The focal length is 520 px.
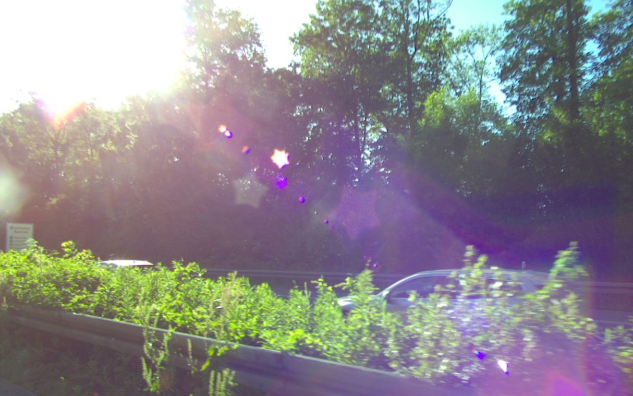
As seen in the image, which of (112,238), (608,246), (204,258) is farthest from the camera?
(112,238)

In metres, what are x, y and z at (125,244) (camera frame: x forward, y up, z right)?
(41.56, -3.64, -14.92)

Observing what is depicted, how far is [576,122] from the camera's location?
17.6 m

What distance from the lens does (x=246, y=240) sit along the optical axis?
106 ft

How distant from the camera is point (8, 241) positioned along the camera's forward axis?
5495 cm

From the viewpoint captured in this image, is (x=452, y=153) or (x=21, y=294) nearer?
(x=21, y=294)

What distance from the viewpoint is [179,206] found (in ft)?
119

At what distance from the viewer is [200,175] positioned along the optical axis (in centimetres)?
3921

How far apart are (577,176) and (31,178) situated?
3118 inches

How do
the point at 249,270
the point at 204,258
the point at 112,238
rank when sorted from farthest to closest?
the point at 112,238 → the point at 204,258 → the point at 249,270

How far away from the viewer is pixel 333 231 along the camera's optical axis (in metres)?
26.1

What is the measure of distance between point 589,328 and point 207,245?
2981cm

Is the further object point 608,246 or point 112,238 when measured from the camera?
point 112,238

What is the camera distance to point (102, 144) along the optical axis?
54.3 meters

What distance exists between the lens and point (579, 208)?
17683 mm

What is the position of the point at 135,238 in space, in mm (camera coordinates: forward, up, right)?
(40815, -3076, -13868)

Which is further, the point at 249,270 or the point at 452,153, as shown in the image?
the point at 249,270

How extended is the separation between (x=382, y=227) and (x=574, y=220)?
28.9 feet

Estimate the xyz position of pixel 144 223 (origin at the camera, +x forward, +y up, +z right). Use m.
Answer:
(39.09, -1.87, -12.59)

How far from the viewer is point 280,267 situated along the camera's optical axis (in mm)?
28520

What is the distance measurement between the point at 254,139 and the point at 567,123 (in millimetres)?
18572

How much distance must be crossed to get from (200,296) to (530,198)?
1680 cm

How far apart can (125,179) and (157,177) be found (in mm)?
6954
